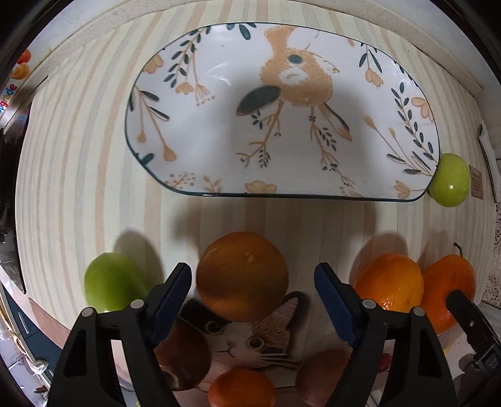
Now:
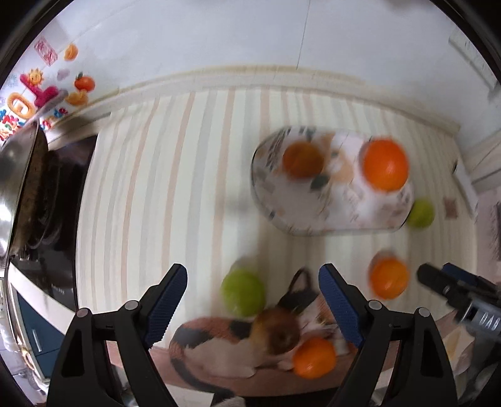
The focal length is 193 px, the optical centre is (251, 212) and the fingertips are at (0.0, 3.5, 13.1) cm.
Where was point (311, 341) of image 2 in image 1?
[236, 371]
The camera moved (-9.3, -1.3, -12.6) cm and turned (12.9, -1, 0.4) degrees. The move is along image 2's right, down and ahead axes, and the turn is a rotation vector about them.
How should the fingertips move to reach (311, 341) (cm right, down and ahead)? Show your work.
Same point in image 1: (236, 371)
Lens distortion: too large to triangulate
Estimated depth ≈ 21.4 cm
Right of the camera ≈ 8.3 cm
Down from the camera ≈ 17.8 cm
From the fingertips = (right, down, depth) − fingertips = (8.3, 17.8, 21.4) − (0.0, 3.5, 13.1) = (8.3, 14.3, 8.3) cm
Would closing now pinch that exact spot? no
